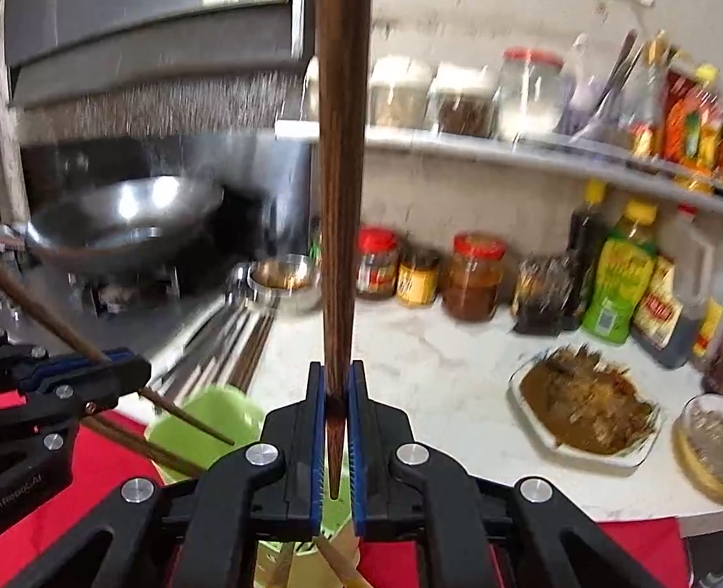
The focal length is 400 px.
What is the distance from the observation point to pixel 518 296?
0.62 metres

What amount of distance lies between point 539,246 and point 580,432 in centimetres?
33.9

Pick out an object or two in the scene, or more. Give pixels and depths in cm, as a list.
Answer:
- green holder [227, 410]: 28.2 cm

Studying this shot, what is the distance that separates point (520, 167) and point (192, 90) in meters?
0.60

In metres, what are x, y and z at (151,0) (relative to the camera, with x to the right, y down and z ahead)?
(-0.373, -0.534, 0.509)

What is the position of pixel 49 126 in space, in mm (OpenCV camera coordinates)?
(-812, -435, 746)

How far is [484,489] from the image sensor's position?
0.08 m

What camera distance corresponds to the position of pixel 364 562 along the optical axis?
286mm

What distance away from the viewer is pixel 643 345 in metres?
0.57

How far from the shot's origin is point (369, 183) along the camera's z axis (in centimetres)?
66.1

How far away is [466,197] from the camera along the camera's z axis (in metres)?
0.63

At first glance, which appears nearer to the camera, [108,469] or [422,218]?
[108,469]

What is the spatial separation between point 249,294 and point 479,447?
0.41m

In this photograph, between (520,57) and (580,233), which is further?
(580,233)

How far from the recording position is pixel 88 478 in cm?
31.0

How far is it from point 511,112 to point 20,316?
0.84 m

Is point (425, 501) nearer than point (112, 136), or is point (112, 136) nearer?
point (425, 501)

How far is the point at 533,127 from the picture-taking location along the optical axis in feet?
1.49
